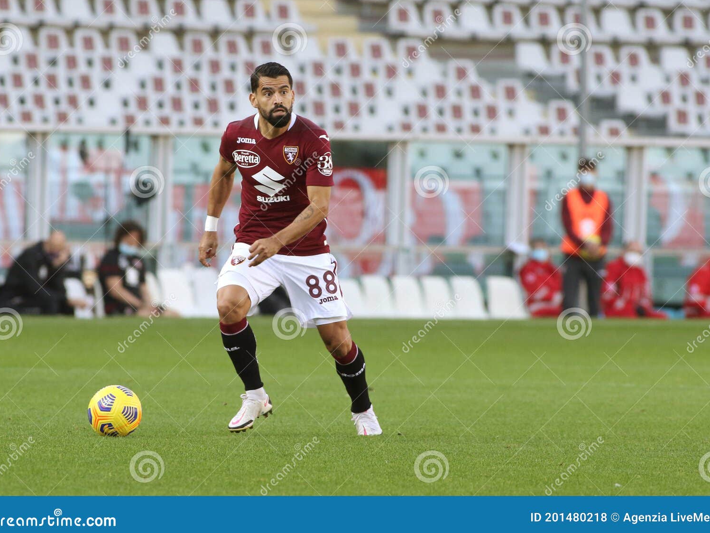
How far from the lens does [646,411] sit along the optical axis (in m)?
8.70

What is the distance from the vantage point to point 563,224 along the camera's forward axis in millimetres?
18421

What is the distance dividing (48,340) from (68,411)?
6.35 metres

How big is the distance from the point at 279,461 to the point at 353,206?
16.8 meters

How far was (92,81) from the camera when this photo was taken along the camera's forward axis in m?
22.1

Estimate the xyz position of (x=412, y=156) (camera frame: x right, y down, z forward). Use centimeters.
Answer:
(109, -207, 2291)

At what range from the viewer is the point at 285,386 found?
33.1ft

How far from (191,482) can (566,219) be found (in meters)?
13.6

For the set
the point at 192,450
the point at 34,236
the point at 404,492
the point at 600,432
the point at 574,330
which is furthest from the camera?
the point at 34,236

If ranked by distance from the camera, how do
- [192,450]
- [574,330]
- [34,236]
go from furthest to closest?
[34,236] → [574,330] → [192,450]

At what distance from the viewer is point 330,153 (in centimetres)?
683

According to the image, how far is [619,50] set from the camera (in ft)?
87.2

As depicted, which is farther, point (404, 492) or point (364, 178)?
point (364, 178)

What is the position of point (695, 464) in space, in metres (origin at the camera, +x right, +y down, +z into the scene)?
(1.72, 1.00, 6.13)

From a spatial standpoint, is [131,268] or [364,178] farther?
[364,178]

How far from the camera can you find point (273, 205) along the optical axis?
280 inches

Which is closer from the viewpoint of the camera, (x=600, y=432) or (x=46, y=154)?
(x=600, y=432)

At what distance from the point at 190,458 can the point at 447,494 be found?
144cm

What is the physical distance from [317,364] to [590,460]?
6281 millimetres

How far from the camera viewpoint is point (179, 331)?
15943mm

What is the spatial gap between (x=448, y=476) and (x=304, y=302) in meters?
1.76

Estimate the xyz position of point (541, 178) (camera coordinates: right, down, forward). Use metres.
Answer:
(3.62, -1.70, 23.56)

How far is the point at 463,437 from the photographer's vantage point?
7058 mm
